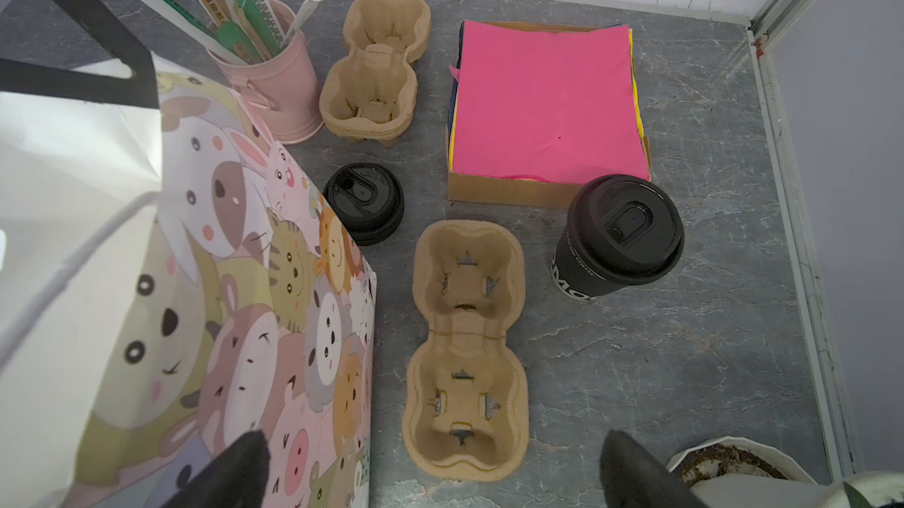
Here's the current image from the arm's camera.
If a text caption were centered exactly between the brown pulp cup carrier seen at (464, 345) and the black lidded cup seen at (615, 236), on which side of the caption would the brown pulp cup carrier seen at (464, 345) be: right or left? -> left
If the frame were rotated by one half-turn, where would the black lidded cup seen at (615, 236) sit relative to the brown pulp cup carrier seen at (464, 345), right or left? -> left
